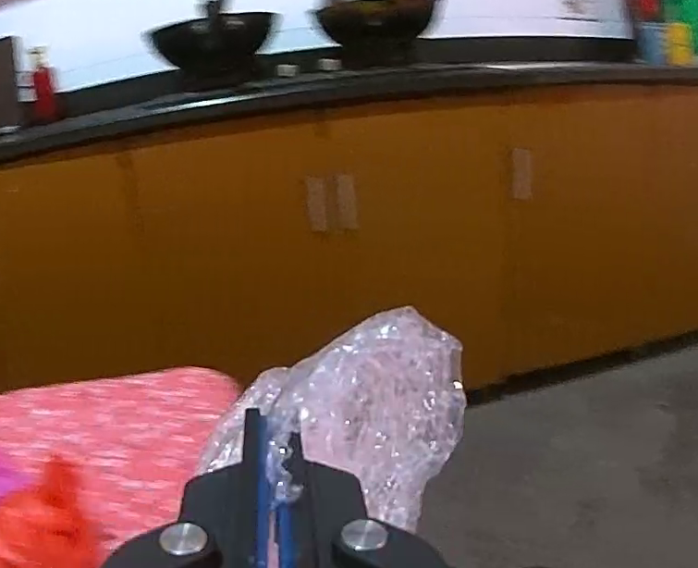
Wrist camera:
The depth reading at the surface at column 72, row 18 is 1.36 m.
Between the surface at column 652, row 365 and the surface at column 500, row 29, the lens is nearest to the surface at column 652, row 365.
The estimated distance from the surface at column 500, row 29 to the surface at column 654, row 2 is 0.56 m.
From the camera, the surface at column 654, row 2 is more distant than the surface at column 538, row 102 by 0.39 m.
